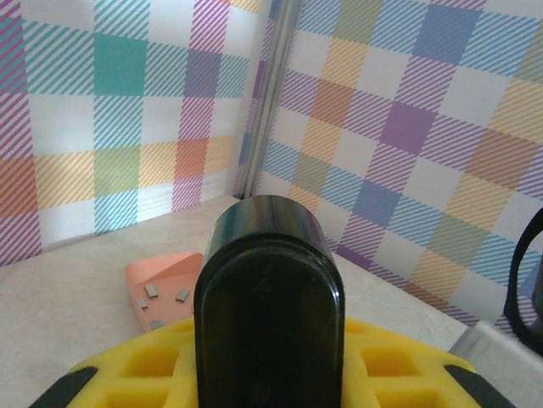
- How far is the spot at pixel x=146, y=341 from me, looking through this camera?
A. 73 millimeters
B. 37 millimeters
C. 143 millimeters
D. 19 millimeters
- A
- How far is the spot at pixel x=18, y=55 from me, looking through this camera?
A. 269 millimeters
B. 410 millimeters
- B
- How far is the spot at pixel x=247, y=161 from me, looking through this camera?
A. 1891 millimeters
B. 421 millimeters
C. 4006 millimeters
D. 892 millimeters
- D
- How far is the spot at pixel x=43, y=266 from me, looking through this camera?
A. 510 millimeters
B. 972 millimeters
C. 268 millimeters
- A
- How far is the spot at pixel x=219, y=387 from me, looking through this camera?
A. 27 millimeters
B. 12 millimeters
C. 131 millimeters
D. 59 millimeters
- D
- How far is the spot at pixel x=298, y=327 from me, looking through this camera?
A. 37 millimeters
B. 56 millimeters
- B
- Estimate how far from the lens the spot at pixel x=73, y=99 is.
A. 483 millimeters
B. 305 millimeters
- A
